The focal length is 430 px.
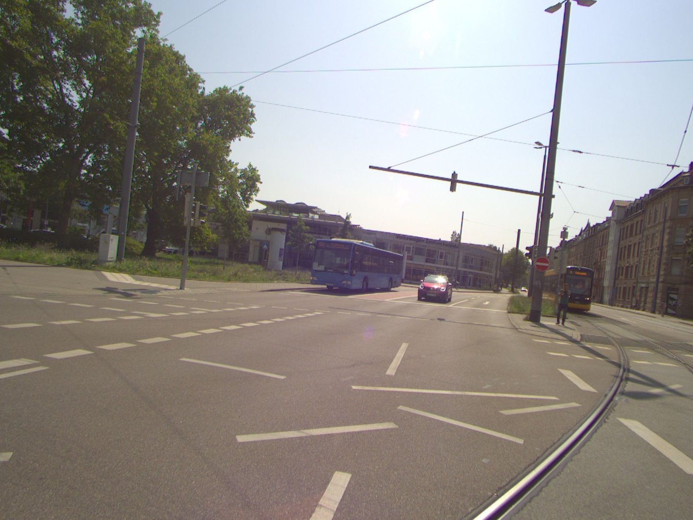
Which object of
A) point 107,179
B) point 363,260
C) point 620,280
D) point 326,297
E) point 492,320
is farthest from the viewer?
point 620,280

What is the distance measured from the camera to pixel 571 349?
10.8m

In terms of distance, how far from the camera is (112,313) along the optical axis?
28.9ft

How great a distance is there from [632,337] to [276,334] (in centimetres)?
1533

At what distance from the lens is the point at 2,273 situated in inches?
532

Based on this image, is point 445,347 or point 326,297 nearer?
point 445,347

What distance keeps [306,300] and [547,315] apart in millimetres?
13113

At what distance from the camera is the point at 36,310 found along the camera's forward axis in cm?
829

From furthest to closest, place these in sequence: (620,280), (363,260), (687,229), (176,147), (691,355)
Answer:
(620,280) > (687,229) > (176,147) > (363,260) > (691,355)

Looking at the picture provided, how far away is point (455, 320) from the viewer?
15.1m

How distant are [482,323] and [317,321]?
265 inches

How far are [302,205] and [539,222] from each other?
139 feet

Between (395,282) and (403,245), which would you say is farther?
(403,245)

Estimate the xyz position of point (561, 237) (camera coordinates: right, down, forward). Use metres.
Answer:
(11.94, -1.22, 23.19)

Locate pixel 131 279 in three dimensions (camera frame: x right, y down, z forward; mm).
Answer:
(-7997, 719, 16409)

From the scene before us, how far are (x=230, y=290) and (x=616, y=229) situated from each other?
77787 millimetres

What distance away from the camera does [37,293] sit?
10684 millimetres

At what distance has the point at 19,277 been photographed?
1308 cm

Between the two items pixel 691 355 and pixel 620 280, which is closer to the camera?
pixel 691 355

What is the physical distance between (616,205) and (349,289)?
67868 millimetres

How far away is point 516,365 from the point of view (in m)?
7.67

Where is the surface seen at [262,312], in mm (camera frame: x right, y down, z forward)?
(-2329, 1400, 12004)

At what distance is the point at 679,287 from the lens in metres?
49.4
